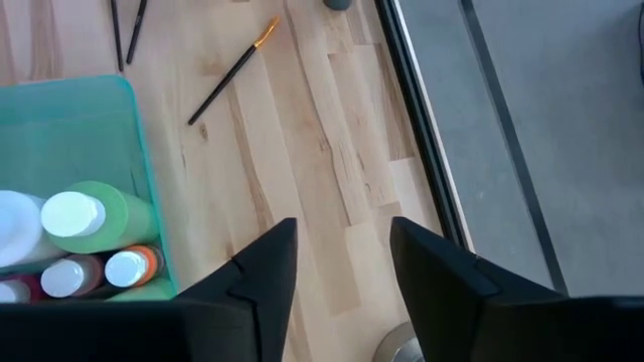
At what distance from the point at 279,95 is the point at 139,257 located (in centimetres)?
25.0

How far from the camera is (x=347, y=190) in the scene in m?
0.421

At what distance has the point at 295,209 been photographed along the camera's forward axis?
1.307 feet

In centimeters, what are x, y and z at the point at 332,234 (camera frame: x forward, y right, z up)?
(40.6, 1.5, -6.9)

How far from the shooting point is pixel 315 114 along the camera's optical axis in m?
0.428

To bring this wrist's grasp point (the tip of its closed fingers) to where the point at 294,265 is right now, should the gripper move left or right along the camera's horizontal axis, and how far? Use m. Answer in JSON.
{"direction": "left", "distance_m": 0.018}

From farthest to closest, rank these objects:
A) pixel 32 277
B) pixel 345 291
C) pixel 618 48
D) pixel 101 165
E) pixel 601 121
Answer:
1. pixel 618 48
2. pixel 601 121
3. pixel 345 291
4. pixel 101 165
5. pixel 32 277

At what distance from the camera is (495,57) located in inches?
66.73

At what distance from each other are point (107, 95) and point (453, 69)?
159.2 cm

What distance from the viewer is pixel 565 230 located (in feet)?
5.323

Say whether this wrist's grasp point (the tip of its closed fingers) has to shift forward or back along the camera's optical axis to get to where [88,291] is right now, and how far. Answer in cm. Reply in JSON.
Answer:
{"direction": "forward", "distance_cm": 14.6}

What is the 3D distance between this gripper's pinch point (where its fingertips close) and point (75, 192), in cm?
18.1

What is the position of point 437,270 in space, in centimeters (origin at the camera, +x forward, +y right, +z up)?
(7.6, 2.7, -2.2)

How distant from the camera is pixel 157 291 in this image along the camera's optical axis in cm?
27.3

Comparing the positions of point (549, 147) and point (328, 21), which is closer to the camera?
point (328, 21)

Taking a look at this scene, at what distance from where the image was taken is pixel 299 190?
40.4 centimetres

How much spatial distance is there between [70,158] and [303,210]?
256 mm

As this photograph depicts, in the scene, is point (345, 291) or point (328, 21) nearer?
point (345, 291)

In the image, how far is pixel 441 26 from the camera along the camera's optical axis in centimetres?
162.3

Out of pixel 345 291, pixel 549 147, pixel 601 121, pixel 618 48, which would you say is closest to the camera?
pixel 345 291

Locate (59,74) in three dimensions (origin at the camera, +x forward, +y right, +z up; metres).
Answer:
(0.353, -0.283, 0.112)

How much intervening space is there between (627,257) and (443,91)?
52.57 inches

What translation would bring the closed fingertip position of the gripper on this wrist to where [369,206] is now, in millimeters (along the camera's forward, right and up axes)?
(317, 53, -18)

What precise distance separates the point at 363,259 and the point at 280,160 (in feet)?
0.531

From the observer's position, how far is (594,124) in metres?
1.817

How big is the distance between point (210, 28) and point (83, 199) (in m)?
0.292

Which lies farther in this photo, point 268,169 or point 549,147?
point 549,147
